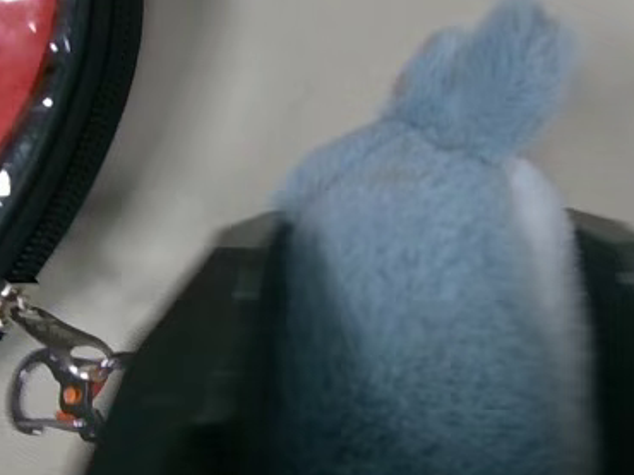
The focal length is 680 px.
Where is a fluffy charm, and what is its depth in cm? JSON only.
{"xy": [434, 415], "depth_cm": 7.5}
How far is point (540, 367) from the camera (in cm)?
7.9
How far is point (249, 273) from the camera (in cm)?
8.1
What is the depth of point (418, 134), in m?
0.096
